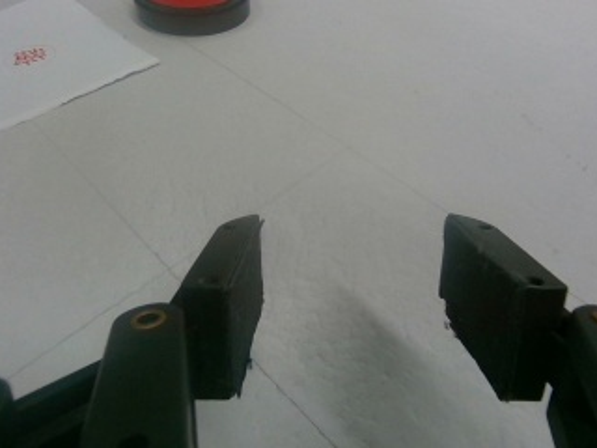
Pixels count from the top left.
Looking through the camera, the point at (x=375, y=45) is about 9.4 inches away.
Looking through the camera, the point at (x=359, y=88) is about 8.2 inches away.
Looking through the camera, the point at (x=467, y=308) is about 3.2 inches away.
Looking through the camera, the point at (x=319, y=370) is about 4.7 inches away.
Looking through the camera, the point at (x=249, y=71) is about 8.4 inches away.
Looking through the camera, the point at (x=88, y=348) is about 4.8 inches away.
